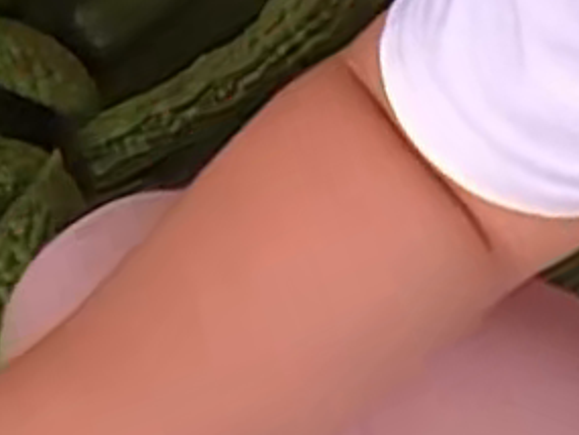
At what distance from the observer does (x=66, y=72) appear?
0.68 m

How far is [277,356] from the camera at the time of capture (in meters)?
0.38

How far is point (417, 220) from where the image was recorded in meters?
0.39

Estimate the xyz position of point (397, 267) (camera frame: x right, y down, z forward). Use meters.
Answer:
(0.031, 0.014, 0.390)

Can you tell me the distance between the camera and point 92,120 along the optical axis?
2.206 feet

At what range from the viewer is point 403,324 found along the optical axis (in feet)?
1.29

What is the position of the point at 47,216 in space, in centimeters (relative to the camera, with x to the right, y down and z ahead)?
(-11.6, 0.0, 61.6)

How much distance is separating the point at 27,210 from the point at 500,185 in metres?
0.31

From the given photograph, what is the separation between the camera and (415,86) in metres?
0.36

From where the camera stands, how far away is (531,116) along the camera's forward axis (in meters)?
0.33

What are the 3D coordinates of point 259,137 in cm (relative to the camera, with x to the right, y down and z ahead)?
(-0.9, -2.4, 39.4)

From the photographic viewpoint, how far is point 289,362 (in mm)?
378

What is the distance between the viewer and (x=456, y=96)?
348mm
